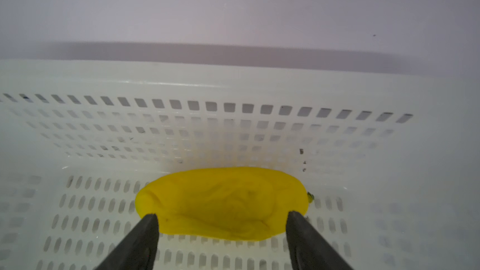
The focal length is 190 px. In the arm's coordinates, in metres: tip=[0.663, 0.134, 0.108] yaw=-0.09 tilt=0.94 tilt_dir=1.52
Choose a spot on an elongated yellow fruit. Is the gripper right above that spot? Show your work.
Elongated yellow fruit: pixel (222, 202)
Spot straight below the gripper: (220, 221)
Error right in the image ≈ 0.001 m
Error up in the image ≈ 0.010 m
Image right, in the arm's axes = (cos(yaw), sin(yaw)) = (cos(-0.09), sin(-0.09)) = (0.996, -0.090)
Image up, in the arm's axes = (-sin(yaw), cos(yaw)) = (0.090, 0.996)
Move = error right * image right + error up * image up = 0.001 * (0.996, -0.090) + 0.010 * (0.090, 0.996) = (0.002, 0.010) m
Target = tip + move = (0.663, 0.134) + (0.002, 0.010) = (0.665, 0.144) m
Distance to move = sqrt(0.002^2 + 0.010^2) = 0.010 m
Lined up (within 0.02 m)? 0.010 < 0.02, so yes
